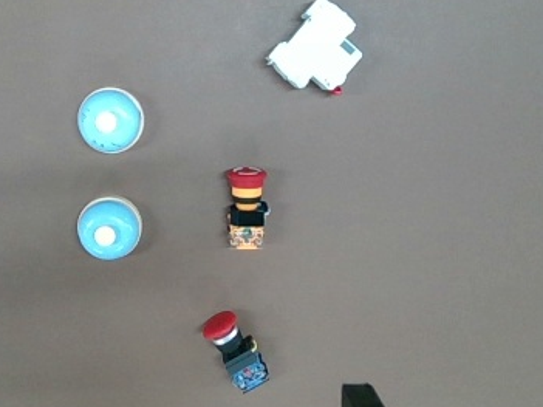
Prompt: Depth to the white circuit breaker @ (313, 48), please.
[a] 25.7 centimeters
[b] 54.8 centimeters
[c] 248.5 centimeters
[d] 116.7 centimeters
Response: b

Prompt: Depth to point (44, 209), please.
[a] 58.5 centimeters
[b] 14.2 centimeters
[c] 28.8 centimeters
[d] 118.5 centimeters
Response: a

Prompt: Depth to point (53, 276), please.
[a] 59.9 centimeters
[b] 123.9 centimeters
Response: a

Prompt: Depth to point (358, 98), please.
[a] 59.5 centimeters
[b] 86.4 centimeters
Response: a

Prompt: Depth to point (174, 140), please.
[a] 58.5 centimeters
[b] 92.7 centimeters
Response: a

